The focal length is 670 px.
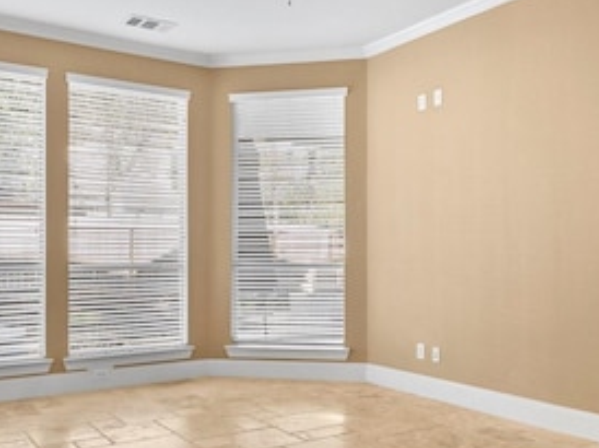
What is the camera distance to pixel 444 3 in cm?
486

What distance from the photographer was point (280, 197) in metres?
5.93

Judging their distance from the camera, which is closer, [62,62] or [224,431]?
[224,431]

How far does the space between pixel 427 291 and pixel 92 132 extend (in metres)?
3.01

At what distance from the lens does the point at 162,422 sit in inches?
173

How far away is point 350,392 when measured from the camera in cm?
534

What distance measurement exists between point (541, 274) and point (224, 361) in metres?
2.90

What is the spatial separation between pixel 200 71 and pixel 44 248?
2.11m

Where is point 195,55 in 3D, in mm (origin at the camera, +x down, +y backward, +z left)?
(-1506, -6001, 935)

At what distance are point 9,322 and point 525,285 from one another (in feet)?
12.4

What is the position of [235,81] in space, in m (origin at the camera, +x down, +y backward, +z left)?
(-1.29, -6.07, 0.59)

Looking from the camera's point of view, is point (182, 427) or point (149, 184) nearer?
point (182, 427)

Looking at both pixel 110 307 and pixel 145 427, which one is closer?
pixel 145 427

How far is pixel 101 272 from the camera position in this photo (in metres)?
5.54

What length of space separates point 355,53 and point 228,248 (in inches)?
80.7

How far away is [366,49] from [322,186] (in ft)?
4.11

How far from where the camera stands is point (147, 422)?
4.38 m

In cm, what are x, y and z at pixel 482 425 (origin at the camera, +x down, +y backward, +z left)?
(132, -438, -120)

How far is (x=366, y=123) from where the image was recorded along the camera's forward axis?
5826 millimetres

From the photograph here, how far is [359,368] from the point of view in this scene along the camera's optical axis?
574 centimetres

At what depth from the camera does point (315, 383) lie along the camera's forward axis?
18.6ft
